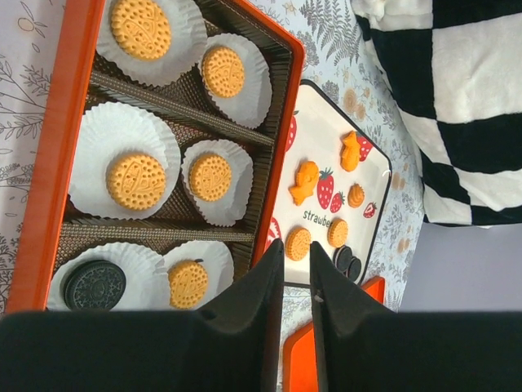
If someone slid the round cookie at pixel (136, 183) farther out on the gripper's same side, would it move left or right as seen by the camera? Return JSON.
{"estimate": "left"}
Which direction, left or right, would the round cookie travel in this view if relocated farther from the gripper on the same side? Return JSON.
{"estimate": "left"}
